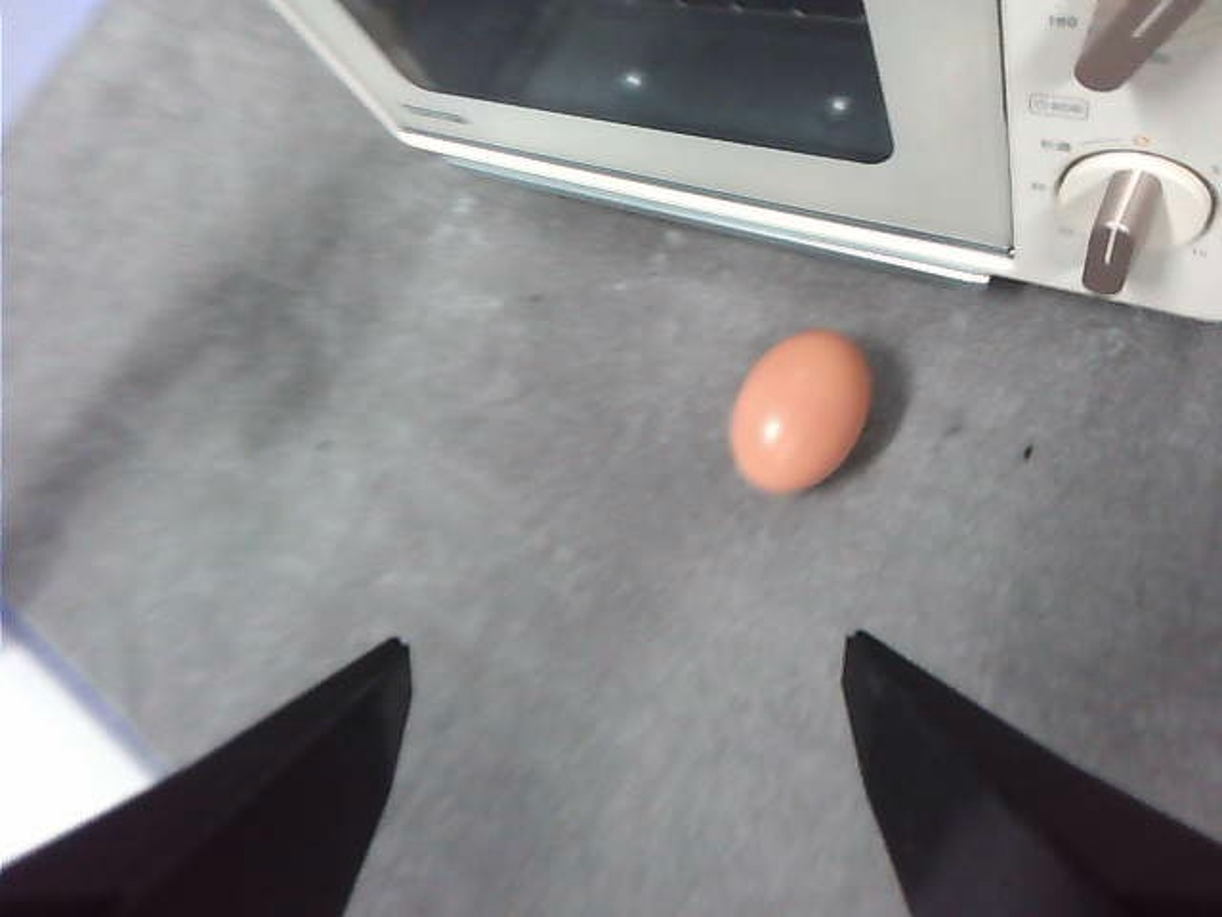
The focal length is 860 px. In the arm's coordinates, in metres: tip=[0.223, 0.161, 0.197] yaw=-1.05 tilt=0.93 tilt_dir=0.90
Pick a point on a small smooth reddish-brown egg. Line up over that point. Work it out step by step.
Small smooth reddish-brown egg: at (800, 409)
Spot straight below the gripper: (872, 790)
Offset right in the image ≈ -0.001 m
Offset up in the image ≈ 0.113 m
Image right, in the arm's axes = (cos(yaw), sin(yaw)) = (cos(-1.05), sin(-1.05)) = (0.498, -0.867)
Image up, in the arm's axes = (-sin(yaw), cos(yaw)) = (0.867, 0.498)
Move = offset right × image right + offset up × image up = -0.001 × (0.498, -0.867) + 0.113 × (0.867, 0.498) = (0.097, 0.057) m
New position = tip + move = (0.223, 0.161) + (0.097, 0.057) = (0.320, 0.218) m
Length of the move = √(0.097² + 0.057²) = 0.113 m
Lined up already (within 0.02 m)? 0.113 ≥ 0.02, so no
